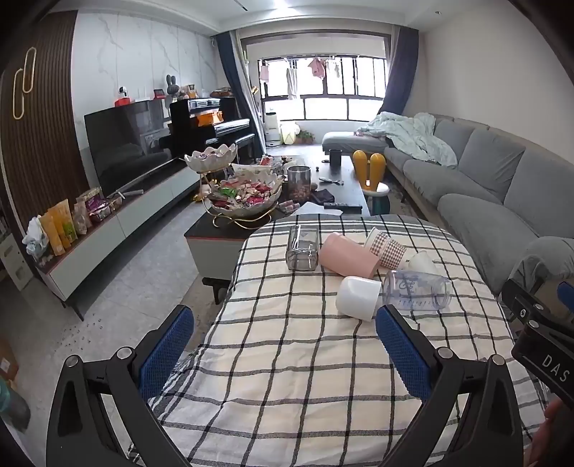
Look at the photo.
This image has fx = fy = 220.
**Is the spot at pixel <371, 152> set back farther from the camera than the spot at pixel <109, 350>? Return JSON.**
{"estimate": true}

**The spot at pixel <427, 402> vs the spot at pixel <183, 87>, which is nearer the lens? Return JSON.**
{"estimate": "spot at pixel <427, 402>"}

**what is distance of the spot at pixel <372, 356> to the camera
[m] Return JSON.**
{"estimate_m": 0.278}

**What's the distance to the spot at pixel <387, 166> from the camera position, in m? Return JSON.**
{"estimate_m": 2.167}

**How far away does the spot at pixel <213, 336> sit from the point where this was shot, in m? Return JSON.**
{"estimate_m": 0.325}

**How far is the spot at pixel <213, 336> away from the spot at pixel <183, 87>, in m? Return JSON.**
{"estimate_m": 2.775}

